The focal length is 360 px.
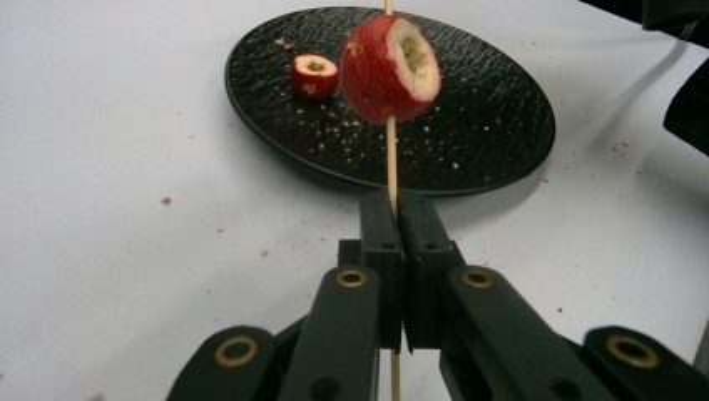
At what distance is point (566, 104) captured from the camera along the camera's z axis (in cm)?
28.6

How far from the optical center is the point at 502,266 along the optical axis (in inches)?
6.80

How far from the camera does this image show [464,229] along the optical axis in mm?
185

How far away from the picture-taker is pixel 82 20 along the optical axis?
271 mm

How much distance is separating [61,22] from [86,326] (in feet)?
0.831

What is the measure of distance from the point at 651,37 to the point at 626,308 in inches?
16.01

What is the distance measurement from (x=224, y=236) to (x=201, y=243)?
10 mm

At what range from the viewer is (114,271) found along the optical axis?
14.6cm

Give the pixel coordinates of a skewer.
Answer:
(390, 157)

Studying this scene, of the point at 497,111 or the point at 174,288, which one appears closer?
the point at 174,288

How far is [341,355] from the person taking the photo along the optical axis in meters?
0.052

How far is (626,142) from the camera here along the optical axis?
26.1cm

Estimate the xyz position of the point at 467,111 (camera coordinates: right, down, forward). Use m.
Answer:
(0.076, -0.059, 0.241)

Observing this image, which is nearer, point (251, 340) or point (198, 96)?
point (251, 340)

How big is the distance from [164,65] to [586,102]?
1.055ft

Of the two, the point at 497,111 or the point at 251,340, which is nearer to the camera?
the point at 251,340

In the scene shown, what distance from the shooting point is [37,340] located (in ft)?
0.413

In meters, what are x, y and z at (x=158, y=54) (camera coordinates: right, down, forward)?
(-0.138, -0.103, 0.255)
